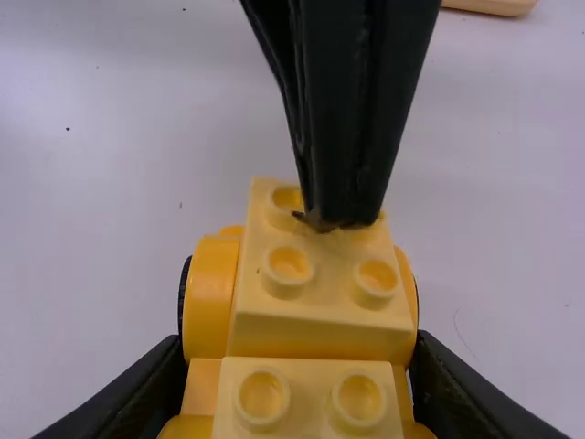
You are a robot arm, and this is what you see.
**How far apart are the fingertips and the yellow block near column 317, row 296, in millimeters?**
I'd put it at 34 mm.

